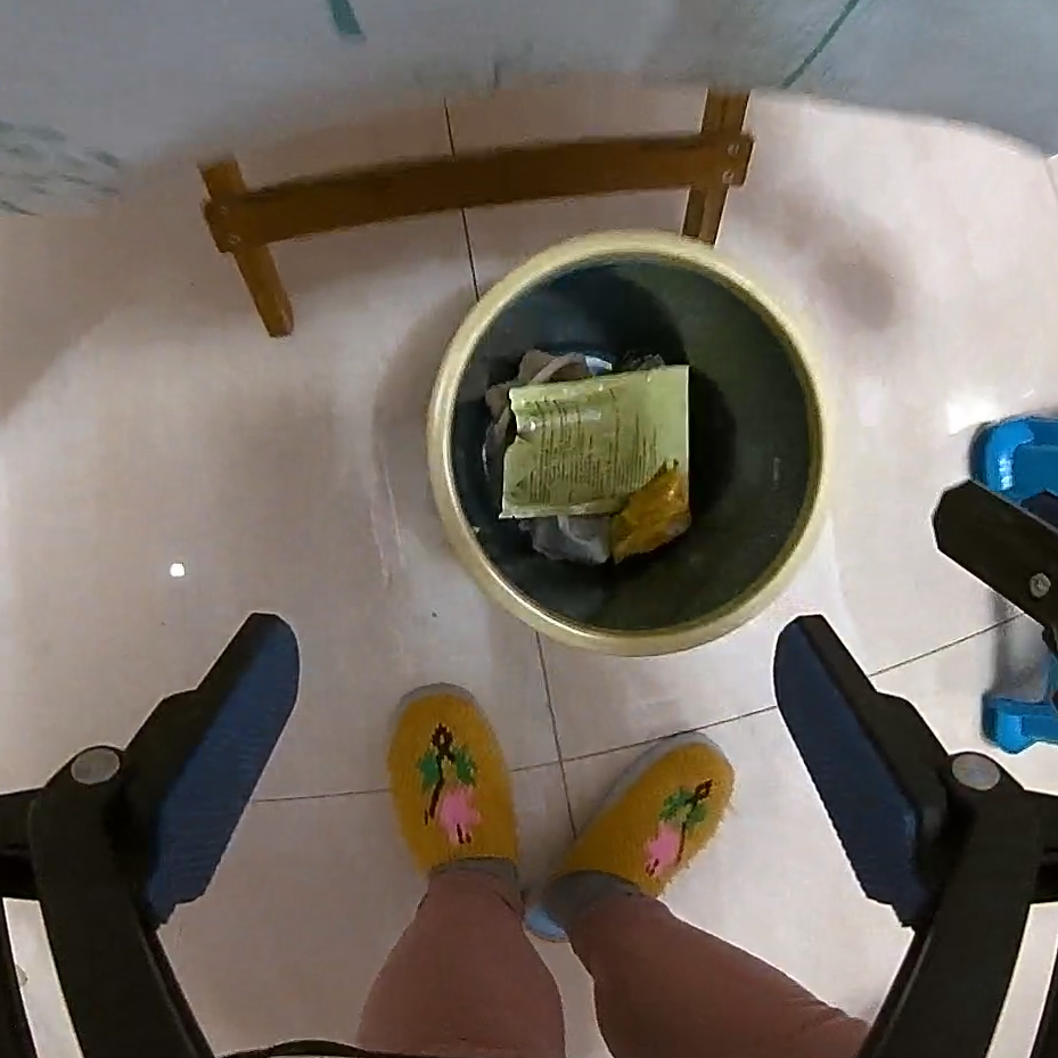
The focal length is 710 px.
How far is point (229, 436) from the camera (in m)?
0.60
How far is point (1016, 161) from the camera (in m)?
0.70
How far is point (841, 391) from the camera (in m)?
0.66
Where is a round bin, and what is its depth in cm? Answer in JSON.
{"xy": [616, 294], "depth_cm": 47.4}
